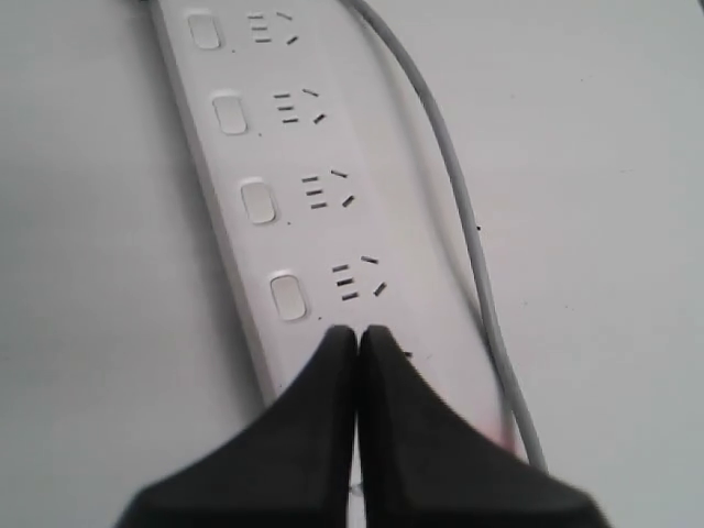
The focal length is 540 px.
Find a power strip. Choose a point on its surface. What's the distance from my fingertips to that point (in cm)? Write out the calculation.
Where the fingertips would meet: at (358, 393), depth ≈ 12.0 cm
Power strip: at (297, 211), depth ≈ 22.8 cm
Ahead = object depth − fingertip depth = 22.8 − 12.0 = 10.8 cm
Right of the fingertips ≈ -2.4 cm
Down from the fingertips ≈ -4.6 cm
Total distance = √(ahead² + right² + down²) = √(10.8² + (-2.4)² + (-4.6)²) = 12.0 cm
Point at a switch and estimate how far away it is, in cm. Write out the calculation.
Location: (287, 292)
Edges: (281, 276), (295, 319)
Size in pixels = √((295 − 281)² + (319 − 276)²) = 45 px
Physical size ≈ 1.8 cm
Depth = focal length × physical size ÷ size in pixels = 540 × 1.8 ÷ 45 = 21.6 cm
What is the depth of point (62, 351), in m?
0.208
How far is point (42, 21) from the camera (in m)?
0.247
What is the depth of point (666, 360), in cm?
31.0
